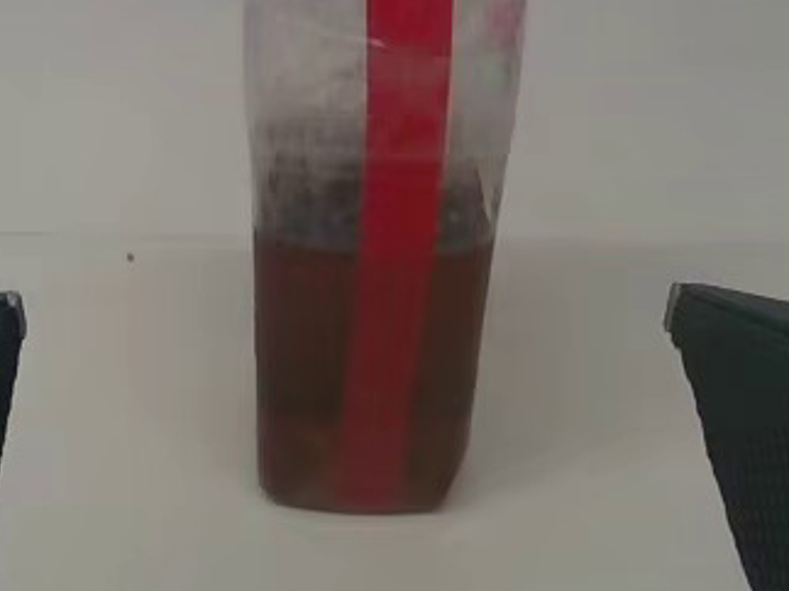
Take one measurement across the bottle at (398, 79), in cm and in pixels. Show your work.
Real span ≈ 4.3 cm
Endpoints: (247, 79), (519, 79)
Span in the image = 519 - 247 = 272 px
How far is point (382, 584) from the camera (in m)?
0.191
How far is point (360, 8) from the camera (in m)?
0.142
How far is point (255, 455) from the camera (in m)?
0.216
